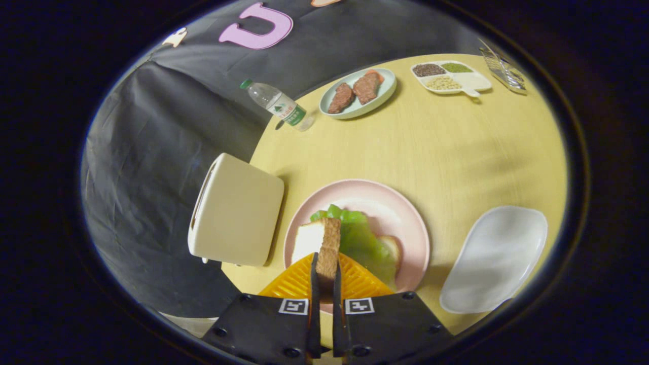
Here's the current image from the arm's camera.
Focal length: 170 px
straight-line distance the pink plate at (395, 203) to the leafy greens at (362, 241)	6.7 cm
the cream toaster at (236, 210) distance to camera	26.3 cm
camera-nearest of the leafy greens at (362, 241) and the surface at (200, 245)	the leafy greens at (362, 241)
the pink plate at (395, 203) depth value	19.2 cm
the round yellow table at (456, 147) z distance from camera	17.5 cm
